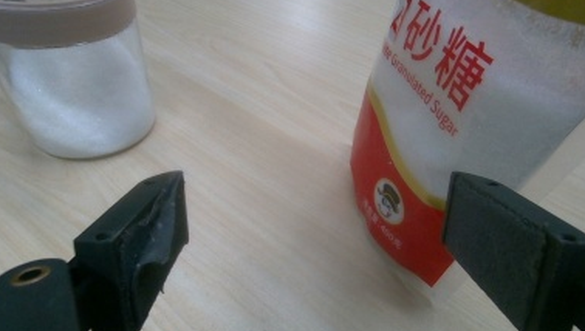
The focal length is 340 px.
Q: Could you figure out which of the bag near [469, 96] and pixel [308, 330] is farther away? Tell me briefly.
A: Farther: pixel [308, 330]
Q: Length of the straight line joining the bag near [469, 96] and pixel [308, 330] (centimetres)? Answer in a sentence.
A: That's roughly 11.7 centimetres.
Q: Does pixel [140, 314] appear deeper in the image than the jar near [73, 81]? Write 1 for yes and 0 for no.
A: 0
